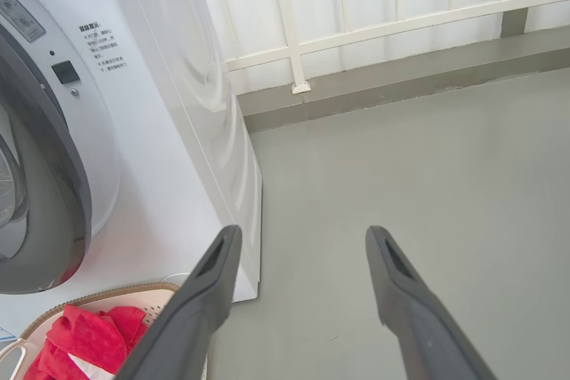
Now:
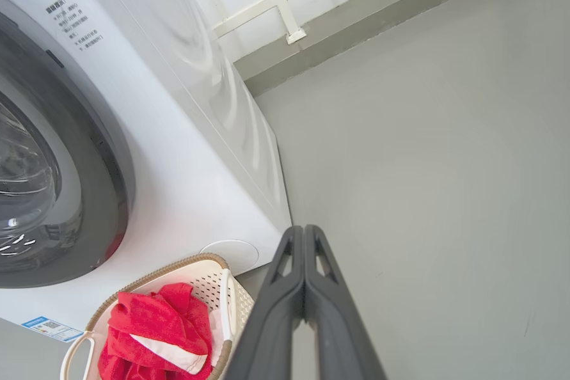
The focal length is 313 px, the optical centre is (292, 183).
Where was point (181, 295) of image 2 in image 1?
[131, 321]
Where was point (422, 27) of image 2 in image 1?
[416, 109]
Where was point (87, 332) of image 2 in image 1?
[21, 340]
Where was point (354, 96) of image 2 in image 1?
[343, 157]
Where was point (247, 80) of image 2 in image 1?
[247, 116]
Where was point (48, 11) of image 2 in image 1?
[80, 30]
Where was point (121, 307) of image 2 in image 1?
[65, 321]
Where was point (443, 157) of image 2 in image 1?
[414, 235]
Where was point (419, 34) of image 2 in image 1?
[412, 114]
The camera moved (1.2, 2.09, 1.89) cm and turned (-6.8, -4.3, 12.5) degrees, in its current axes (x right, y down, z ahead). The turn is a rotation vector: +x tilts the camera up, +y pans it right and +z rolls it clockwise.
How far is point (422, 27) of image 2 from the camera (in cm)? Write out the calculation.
Same point in image 1: (416, 109)
Lens distortion: small
Without the rotation = (416, 109) rotated by (6.8, 4.3, -12.5) degrees = (425, 35)
Disparity in y = 35 - 27 = 8 px, too small to triangulate
Depth by eye ~ 97.1 cm
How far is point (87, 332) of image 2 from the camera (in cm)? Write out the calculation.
Same point in image 1: (21, 340)
Lens distortion: too large to triangulate
Depth by eye ~ 52.1 cm
